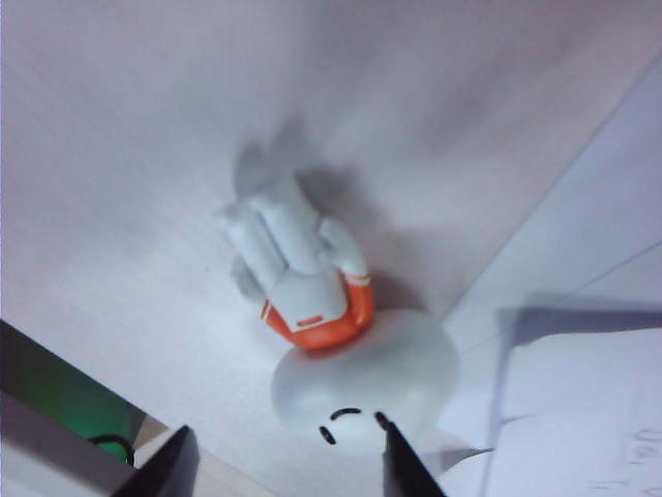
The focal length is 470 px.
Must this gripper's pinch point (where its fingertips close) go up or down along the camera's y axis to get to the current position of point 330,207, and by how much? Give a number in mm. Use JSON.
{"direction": "up", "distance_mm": 48}

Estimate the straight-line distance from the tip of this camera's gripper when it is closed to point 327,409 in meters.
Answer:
0.030

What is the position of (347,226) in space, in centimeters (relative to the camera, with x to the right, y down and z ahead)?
(0.3, -0.6, 13.8)

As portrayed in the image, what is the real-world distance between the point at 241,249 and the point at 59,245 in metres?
0.074

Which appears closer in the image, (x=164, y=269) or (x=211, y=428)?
(x=164, y=269)

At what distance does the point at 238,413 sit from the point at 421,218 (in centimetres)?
11.8

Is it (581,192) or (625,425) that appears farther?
(625,425)

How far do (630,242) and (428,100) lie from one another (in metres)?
0.068

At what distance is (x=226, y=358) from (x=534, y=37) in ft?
0.468

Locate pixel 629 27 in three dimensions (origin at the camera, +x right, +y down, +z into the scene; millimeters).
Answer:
(63, -48, 102)

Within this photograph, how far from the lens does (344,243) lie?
0.410ft

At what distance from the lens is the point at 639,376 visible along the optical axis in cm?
15.3

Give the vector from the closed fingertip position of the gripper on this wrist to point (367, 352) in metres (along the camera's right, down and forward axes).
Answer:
(0.017, -0.009, 0.028)

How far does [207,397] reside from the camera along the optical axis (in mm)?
191

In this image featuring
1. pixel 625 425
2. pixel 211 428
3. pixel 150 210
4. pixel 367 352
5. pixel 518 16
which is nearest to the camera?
pixel 518 16

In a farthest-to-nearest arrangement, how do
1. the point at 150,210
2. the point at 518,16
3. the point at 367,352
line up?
the point at 150,210
the point at 367,352
the point at 518,16

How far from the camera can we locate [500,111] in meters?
0.115

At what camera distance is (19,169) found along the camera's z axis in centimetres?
14.3

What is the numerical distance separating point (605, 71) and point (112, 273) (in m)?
0.156

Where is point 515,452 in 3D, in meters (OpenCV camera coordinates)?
(0.069, 0.079, 0.182)

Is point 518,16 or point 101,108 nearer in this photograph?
point 518,16

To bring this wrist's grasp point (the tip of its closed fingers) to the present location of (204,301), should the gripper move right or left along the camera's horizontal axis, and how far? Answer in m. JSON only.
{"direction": "left", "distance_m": 0.037}

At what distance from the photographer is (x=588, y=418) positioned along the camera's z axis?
16.6cm

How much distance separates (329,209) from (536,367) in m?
0.088

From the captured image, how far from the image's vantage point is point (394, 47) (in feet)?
0.362

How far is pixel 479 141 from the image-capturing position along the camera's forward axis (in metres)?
0.119

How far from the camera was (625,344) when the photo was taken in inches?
5.76
